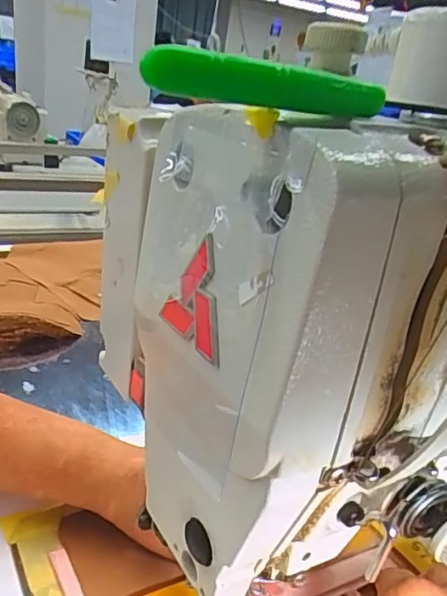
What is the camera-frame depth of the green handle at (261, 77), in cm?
12.2
